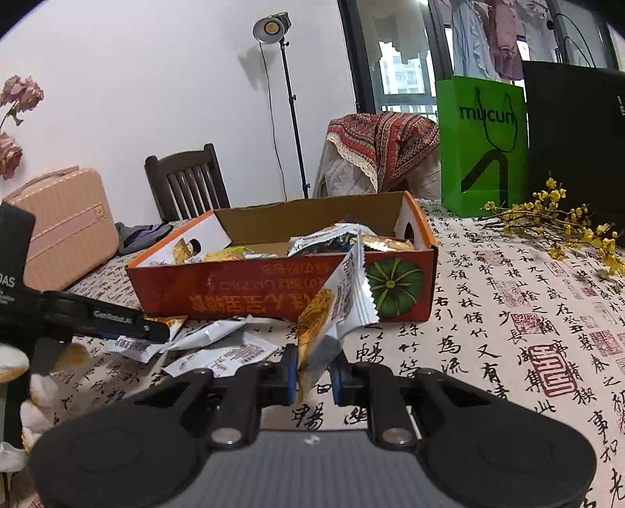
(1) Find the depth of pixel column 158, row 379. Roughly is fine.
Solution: 224 millimeters
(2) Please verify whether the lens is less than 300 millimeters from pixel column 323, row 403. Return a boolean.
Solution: True
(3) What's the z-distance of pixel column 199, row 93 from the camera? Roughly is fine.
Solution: 1059 millimeters
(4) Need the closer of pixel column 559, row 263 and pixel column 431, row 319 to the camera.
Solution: Pixel column 431, row 319
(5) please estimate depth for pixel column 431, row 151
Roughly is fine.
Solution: 987 millimeters
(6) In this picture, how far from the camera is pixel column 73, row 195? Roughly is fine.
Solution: 448 millimeters
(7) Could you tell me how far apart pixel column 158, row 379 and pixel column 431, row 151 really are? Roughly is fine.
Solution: 1140 millimeters
